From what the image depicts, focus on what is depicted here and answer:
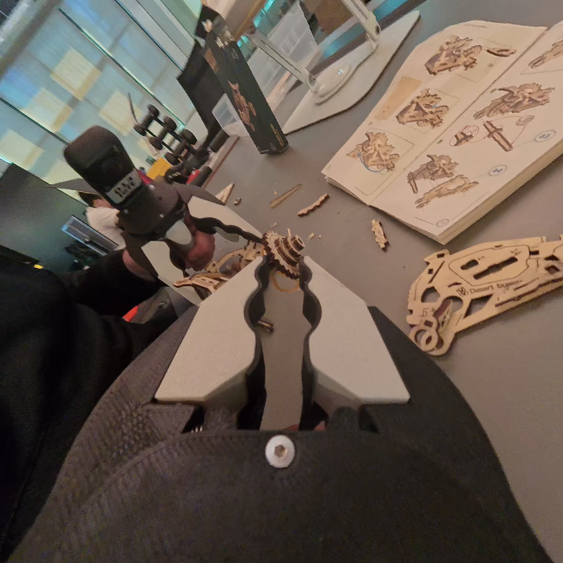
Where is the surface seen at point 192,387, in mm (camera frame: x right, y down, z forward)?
(-24, 28, 65)

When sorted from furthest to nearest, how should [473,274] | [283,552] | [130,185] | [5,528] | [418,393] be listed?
[130,185] > [5,528] > [473,274] > [418,393] > [283,552]

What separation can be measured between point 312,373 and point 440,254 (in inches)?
4.80

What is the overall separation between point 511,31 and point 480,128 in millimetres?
98

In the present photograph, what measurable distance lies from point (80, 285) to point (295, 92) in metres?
0.61

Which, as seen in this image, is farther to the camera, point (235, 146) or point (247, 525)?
point (235, 146)

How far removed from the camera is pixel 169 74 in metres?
4.34

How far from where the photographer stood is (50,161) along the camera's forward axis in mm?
3934

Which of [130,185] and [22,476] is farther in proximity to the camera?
[130,185]

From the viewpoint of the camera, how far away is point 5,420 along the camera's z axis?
0.19 metres

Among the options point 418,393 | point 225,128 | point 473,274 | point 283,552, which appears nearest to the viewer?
point 283,552

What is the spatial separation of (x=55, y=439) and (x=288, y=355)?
20.3cm

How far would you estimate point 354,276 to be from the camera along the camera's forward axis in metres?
0.19

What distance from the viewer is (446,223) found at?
0.14 metres

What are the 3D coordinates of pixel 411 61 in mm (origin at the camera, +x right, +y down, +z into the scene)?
(121, -204, 226)

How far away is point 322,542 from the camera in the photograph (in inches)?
1.53

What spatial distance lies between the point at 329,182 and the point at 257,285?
0.711 ft

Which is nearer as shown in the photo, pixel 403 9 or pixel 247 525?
pixel 247 525

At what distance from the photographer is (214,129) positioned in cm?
122.6

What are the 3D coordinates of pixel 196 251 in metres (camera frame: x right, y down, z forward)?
(-0.107, -0.039, 0.311)

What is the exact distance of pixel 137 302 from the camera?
15.51 inches

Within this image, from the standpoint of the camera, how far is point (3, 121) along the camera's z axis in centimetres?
358.2

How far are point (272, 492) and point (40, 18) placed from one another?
5996mm
